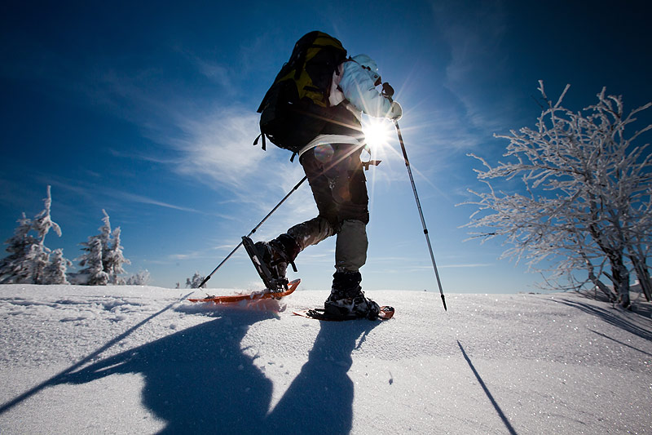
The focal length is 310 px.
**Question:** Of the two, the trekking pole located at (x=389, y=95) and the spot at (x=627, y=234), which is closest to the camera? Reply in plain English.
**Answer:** Should be the trekking pole located at (x=389, y=95).

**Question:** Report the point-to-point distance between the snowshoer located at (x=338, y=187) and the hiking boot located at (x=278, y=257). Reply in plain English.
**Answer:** About 49cm.

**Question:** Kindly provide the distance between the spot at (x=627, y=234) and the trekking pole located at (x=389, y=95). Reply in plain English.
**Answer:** Roughly 211cm in a straight line.

